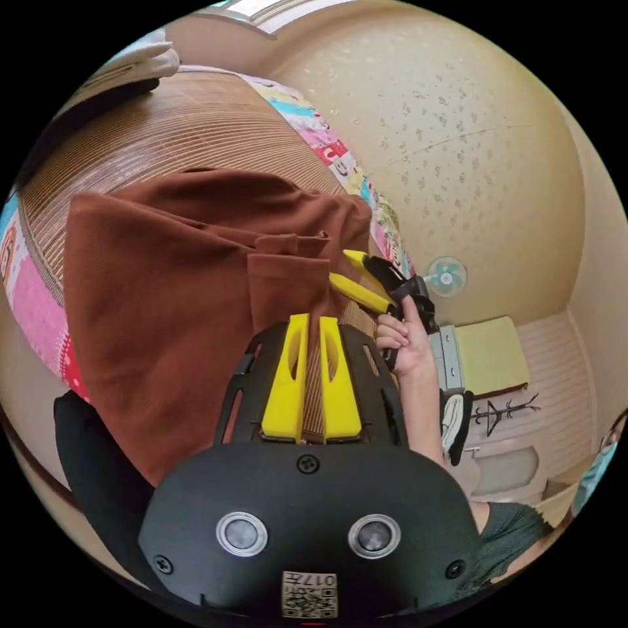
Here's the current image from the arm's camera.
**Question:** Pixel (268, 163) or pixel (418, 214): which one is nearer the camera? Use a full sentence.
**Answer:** From the camera's viewpoint, the closer of pixel (268, 163) and pixel (418, 214) is pixel (268, 163).

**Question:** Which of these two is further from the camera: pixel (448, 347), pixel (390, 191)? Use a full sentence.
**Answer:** From the camera's viewpoint, the farther of pixel (448, 347) and pixel (390, 191) is pixel (448, 347).

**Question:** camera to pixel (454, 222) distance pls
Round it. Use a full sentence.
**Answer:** The scene depth at pixel (454, 222) is 1.2 m.

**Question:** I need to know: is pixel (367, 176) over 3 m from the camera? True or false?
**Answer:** False.

